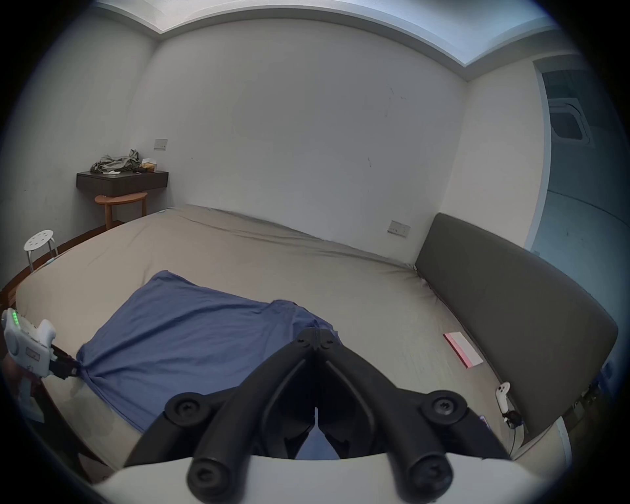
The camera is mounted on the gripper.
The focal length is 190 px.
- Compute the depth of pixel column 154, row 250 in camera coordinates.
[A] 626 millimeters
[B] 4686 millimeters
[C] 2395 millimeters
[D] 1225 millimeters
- [A] 626 millimeters
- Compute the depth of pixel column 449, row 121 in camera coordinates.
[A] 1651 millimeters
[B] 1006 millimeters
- [B] 1006 millimeters
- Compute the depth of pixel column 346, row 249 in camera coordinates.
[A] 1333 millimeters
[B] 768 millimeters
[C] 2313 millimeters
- [A] 1333 millimeters
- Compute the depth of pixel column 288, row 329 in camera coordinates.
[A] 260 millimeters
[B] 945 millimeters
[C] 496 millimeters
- [C] 496 millimeters
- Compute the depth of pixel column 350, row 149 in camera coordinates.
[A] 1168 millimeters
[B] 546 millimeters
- [A] 1168 millimeters
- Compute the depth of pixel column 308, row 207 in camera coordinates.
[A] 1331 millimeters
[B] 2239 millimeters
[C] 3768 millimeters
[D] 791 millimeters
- [A] 1331 millimeters
